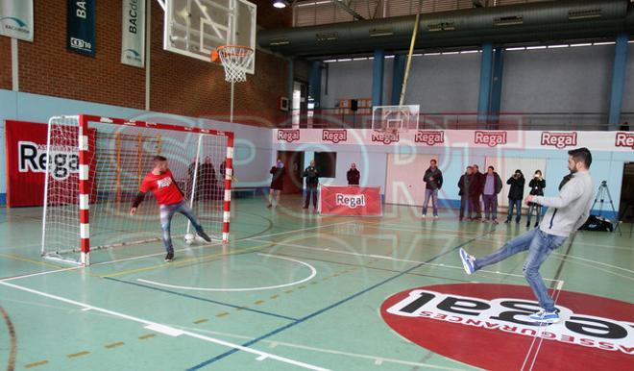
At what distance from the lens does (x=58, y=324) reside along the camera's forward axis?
4.84 metres

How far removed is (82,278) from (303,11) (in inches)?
904

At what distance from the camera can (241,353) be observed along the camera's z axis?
4.28 meters

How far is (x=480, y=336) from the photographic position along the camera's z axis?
4887mm

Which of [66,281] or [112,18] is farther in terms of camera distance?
[112,18]

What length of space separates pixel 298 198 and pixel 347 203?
24.6ft

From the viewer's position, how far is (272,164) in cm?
2564

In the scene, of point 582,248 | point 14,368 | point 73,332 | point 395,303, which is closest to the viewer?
point 14,368

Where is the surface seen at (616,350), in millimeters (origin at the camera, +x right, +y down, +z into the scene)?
(3037, 1672, 4590)

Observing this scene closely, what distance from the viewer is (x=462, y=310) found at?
575cm

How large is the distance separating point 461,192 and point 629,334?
11.8 m

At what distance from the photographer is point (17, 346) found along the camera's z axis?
4234mm

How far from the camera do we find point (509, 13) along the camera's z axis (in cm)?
1848

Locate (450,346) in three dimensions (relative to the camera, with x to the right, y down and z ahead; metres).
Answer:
(1.35, 1.64, 4.60)

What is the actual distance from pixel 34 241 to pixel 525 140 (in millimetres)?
18420

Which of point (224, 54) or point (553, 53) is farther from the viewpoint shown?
point (553, 53)

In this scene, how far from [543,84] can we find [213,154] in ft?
54.9

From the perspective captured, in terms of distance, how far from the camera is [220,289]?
20.9 feet

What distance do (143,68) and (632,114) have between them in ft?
71.9

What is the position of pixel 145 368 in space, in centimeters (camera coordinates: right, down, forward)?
(-148, 158, 389)

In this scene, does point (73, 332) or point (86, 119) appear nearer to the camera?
point (73, 332)

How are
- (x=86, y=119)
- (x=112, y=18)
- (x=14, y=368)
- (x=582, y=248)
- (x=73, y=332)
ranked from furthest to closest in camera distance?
1. (x=112, y=18)
2. (x=582, y=248)
3. (x=86, y=119)
4. (x=73, y=332)
5. (x=14, y=368)

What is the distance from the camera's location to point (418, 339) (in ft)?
15.6
